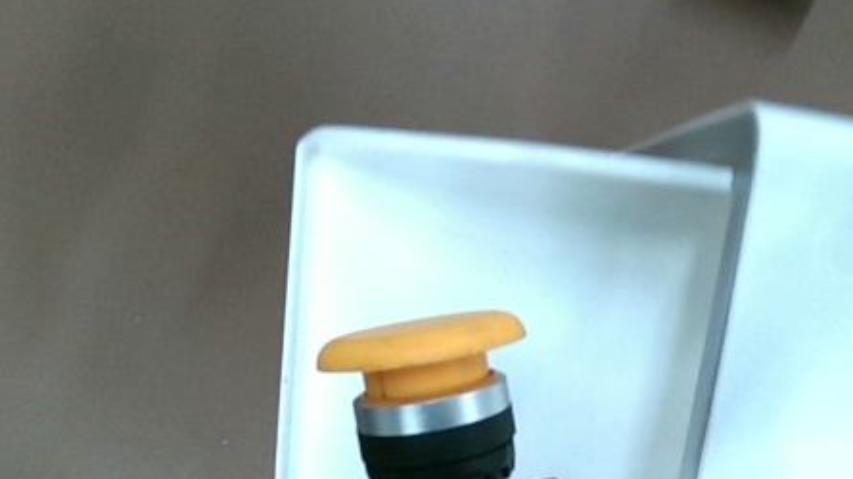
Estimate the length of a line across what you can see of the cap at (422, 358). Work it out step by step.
True size: about 1.4 cm
Endpoints: (417, 321), (429, 398)
Size in the image = sqrt((429 - 417)^2 + (398 - 321)^2) = 78 px
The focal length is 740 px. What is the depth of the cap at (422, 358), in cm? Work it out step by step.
Distance from the camera = focal length * true size / size in the image = 740 * 1.4 / 78 = 13.3 cm
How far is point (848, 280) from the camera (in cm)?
19.1
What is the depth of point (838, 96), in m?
0.456
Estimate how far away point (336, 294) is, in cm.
25.0
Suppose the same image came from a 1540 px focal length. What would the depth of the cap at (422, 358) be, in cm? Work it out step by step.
Distance from the camera = focal length * true size / size in the image = 1540 * 1.4 / 78 = 27.6 cm
